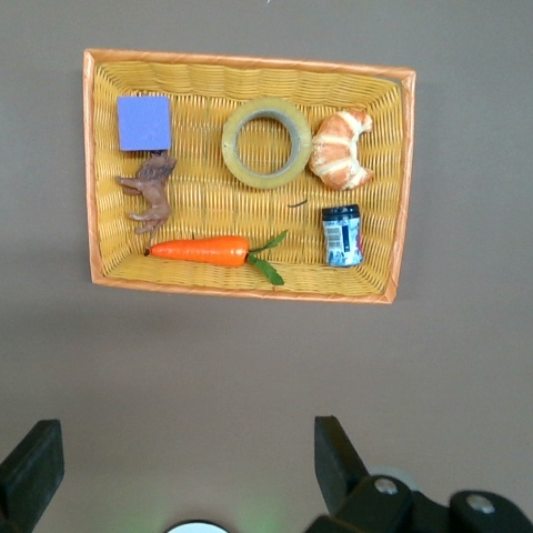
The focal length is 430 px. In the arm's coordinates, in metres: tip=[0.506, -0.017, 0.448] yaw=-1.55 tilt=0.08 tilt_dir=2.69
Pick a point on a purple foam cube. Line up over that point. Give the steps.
Purple foam cube: at (144, 116)
Where the gripper would land: (218, 255)
Gap right in the image ≈ -0.084 m
Gap up in the image ≈ 0.174 m
Image right, in the arm's axes = (cos(yaw), sin(yaw)) = (cos(-1.55), sin(-1.55)) = (0.021, -1.000)
Image up, in the arm's axes = (-sin(yaw), cos(yaw)) = (1.000, 0.021)
Move = gap right × image right + gap up × image up = -0.084 × (0.021, -1.000) + 0.174 × (1.000, 0.021) = (0.172, 0.088) m
Goal = tip + move = (0.506, -0.017) + (0.172, 0.088) = (0.678, 0.071) m
Distance to move = √(0.172² + 0.088²) = 0.193 m
Already lined up (within 0.02 m)? 0.193 ≥ 0.02, so no
